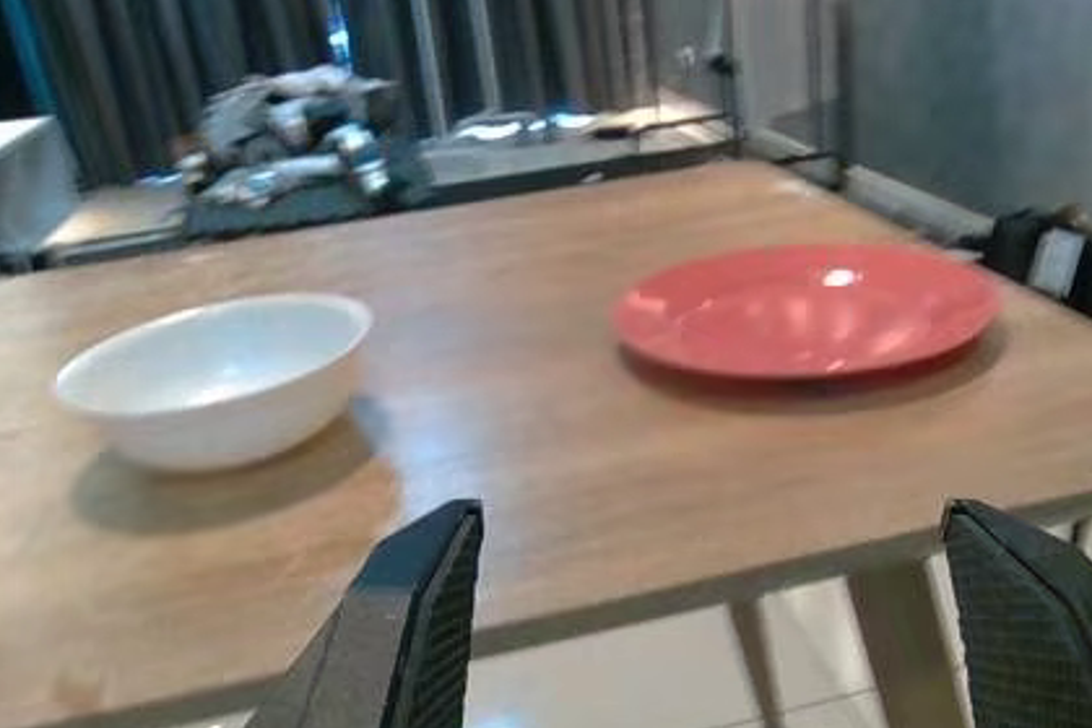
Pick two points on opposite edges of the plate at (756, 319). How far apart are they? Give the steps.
Physical span ≈ 19.7 cm
Edges: (614, 332), (1003, 298)
Apparent span = √((1003 − 614)² + (332 − 298)²) = 390 px
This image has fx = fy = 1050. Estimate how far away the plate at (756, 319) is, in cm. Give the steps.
Distance = focal length × physical span / apparent span = 1050 × 19.7 / 390 = 53.0 cm
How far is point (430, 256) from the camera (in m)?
0.806
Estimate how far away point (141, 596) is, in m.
0.391
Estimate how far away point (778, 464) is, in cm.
43.8
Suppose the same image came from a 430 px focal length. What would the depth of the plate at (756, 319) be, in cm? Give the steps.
Distance = focal length × physical span / apparent span = 430 × 19.7 / 390 = 21.7 cm
